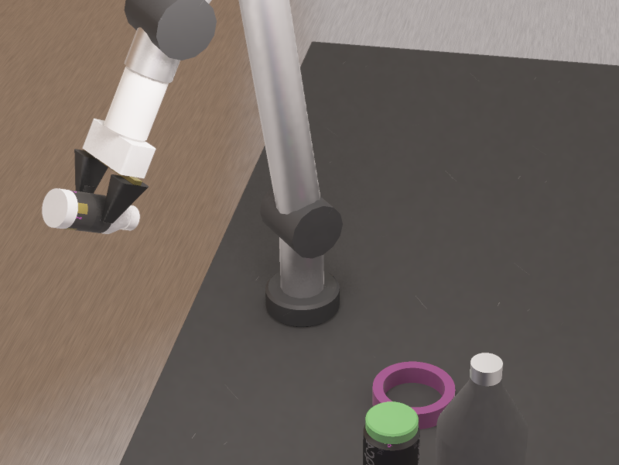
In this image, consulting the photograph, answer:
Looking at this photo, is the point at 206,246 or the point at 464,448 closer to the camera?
the point at 464,448

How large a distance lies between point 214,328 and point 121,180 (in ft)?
1.118

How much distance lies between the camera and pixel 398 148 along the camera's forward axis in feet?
7.657

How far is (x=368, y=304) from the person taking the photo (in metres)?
1.985

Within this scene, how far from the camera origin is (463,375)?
73.11 inches

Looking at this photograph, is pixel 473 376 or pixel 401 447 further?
pixel 401 447

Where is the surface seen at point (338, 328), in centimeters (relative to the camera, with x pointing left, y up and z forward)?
(-3.8, -12.6, 194.3)

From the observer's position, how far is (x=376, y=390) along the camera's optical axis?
1797 mm

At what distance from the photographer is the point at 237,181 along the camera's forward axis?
3.478m

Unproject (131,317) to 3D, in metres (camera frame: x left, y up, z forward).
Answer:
(0.368, -0.175, 3.035)

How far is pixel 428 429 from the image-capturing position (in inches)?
69.75

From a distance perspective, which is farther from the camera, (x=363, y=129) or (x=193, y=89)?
(x=193, y=89)

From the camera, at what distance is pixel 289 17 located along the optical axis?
5.628 ft

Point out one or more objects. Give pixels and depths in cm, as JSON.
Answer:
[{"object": "jar", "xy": [391, 435], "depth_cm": 161.0}, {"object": "bottle", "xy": [83, 212], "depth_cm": 168.5}]

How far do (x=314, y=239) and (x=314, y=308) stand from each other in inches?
4.05

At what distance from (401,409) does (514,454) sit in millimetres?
264

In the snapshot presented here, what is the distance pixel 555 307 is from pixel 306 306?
339 mm

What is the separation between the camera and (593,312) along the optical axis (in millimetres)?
1964
